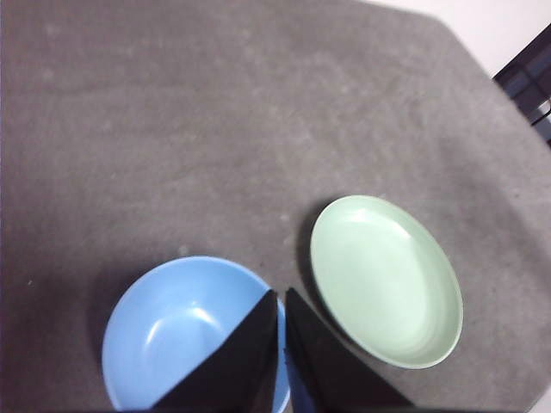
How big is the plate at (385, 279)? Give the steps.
Actual span ≈ 19.8 cm
Opposite edges: (318, 215), (453, 350)
Span in the image = √((453 - 318)² + (350 - 215)²) = 191 px
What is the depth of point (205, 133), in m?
0.453
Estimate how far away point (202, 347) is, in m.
0.326
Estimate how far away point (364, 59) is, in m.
0.728
